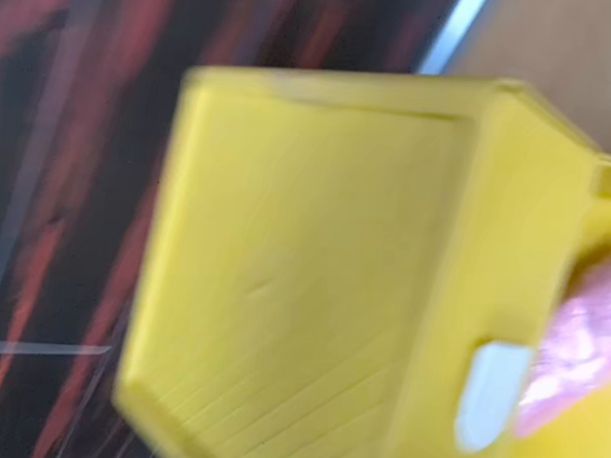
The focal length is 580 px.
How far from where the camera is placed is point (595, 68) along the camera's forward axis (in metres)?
0.393

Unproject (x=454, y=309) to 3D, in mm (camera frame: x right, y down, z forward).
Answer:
(48, 25, 182)

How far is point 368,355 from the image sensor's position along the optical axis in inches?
7.81

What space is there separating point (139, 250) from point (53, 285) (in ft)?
0.222

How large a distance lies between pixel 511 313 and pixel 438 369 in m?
0.037

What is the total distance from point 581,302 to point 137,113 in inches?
12.00

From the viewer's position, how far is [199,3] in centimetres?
39.7

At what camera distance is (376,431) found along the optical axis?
18.8 cm

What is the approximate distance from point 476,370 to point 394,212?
58 mm

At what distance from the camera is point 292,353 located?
229 millimetres

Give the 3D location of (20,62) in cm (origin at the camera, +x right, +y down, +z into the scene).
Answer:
(-16.2, -8.7, 36.4)

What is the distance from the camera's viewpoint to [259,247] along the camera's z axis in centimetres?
25.7

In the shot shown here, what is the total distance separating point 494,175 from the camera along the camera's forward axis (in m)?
0.180

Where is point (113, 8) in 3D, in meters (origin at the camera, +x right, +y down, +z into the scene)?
(-0.111, -0.119, 0.373)

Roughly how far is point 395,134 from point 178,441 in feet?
0.556

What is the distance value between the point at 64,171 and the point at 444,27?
318 millimetres

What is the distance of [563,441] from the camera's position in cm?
27.5

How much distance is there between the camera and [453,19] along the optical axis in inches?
19.65
